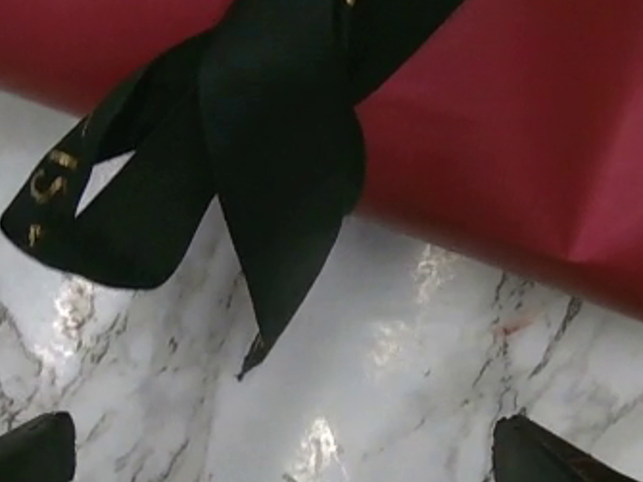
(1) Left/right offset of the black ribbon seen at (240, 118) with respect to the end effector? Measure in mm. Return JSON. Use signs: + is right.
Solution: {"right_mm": -6}
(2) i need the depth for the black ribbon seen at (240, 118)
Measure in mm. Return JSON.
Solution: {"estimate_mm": 129}
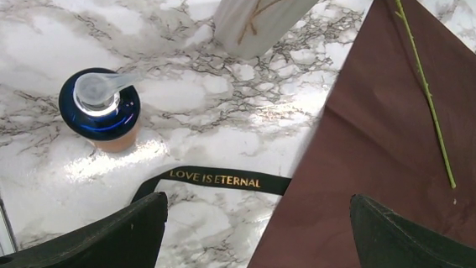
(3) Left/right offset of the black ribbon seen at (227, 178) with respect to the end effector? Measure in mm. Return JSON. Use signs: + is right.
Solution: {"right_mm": -49}
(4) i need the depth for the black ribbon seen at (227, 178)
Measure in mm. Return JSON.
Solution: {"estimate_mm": 415}
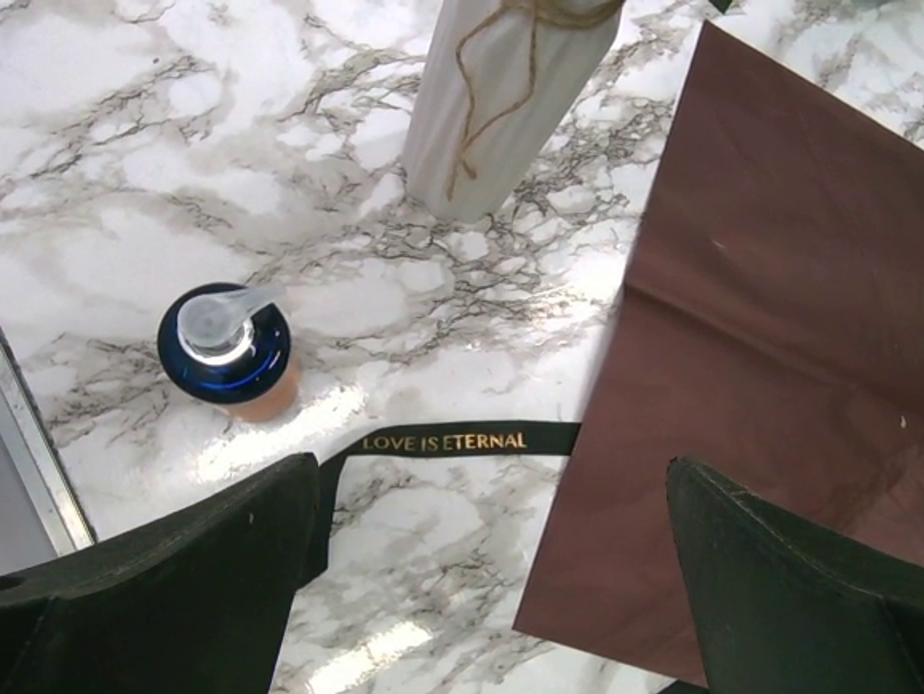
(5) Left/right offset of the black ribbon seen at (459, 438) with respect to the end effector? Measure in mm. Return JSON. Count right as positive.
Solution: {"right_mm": -33}
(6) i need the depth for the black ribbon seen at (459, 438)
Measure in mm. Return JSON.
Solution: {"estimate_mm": 439}
